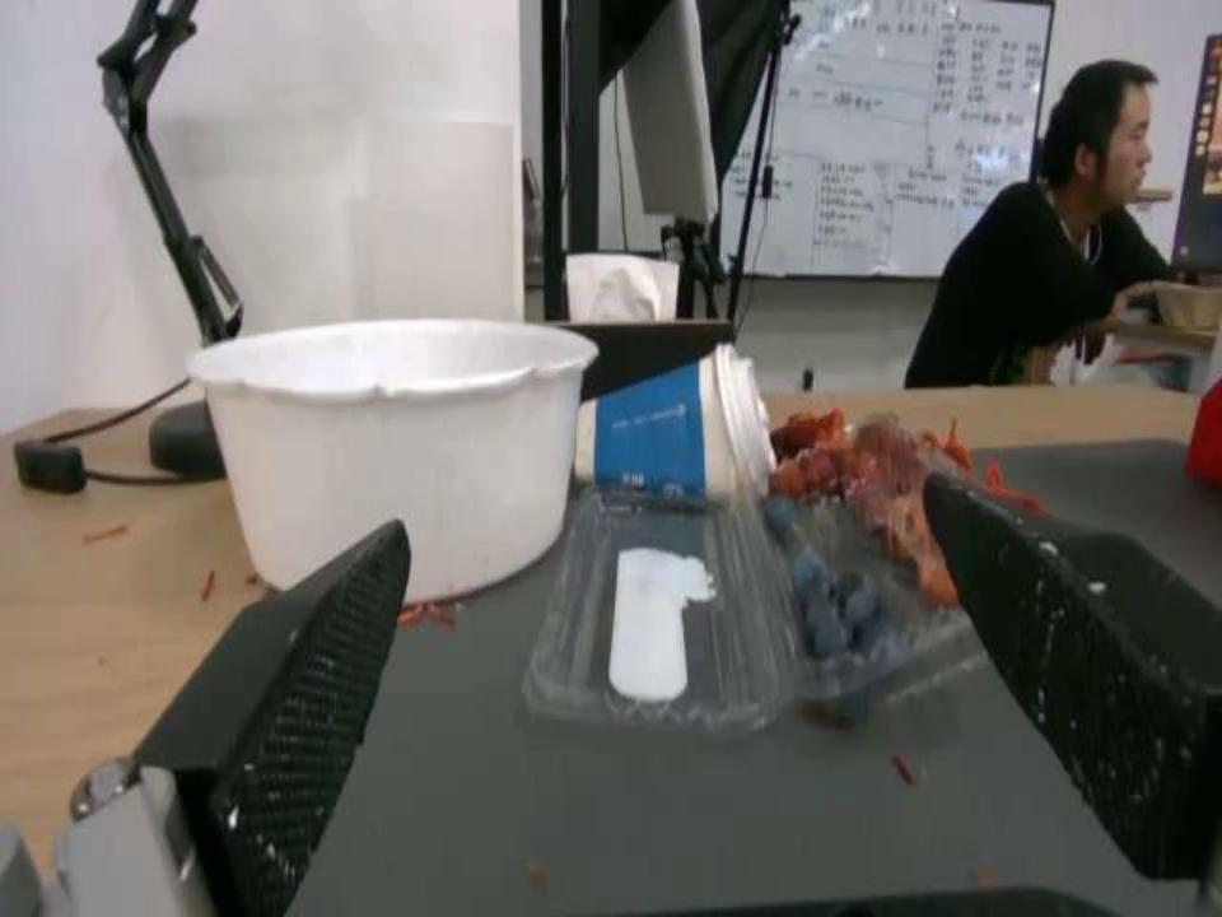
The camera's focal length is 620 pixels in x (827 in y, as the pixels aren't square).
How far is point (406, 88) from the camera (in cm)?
66.2
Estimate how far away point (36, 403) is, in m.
0.645
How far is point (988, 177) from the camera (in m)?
2.732
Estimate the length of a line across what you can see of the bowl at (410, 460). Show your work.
True span ~ 18.2 cm
Edge pixels: (224, 460), (572, 460)
Span in pixels = 572 - 224 = 348 px
